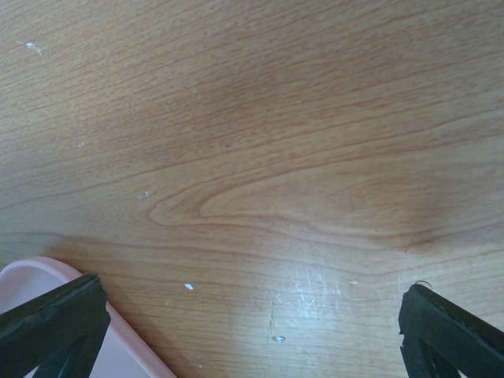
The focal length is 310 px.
The in-plane displacement between the gripper axis and the pink tray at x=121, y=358 amounts to 74 mm left and 87 mm down.
Moving straight along its axis, the tool tip reaches the level of the pink tray after 39 mm.
